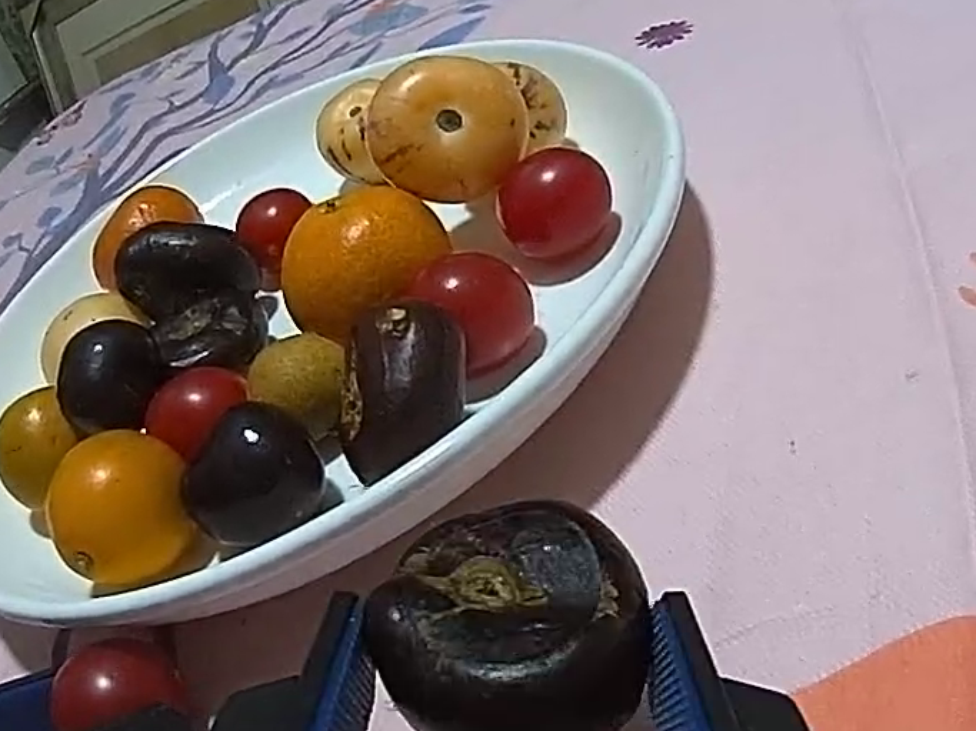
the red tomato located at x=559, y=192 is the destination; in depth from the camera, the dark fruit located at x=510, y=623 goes farther
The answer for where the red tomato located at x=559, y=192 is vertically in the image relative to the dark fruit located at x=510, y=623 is up.
